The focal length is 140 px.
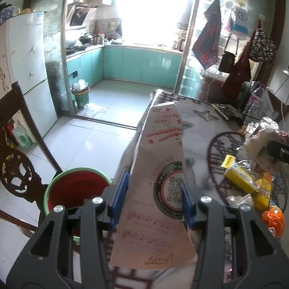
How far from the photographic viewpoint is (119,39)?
2.127 m

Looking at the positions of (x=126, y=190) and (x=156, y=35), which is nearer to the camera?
(x=126, y=190)

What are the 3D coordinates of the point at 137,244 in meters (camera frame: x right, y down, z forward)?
(-0.005, 0.068, 0.074)

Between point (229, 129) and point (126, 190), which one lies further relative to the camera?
point (229, 129)

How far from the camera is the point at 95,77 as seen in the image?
7.439 feet

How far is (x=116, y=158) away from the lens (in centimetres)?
127.4

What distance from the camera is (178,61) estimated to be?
2.054 metres

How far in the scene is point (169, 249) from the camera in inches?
2.88

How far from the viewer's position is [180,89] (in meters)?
1.151

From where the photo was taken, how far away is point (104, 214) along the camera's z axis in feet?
0.229

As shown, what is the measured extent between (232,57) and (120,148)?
1.316m

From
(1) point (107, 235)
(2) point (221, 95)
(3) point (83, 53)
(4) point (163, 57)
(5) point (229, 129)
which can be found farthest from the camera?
(4) point (163, 57)

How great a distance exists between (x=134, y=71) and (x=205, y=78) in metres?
1.750

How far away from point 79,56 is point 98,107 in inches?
33.09

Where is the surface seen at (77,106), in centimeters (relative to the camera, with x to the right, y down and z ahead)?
(-96.3, -53.1, 174.1)

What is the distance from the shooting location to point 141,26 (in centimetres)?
202.9

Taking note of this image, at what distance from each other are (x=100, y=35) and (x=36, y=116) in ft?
7.425
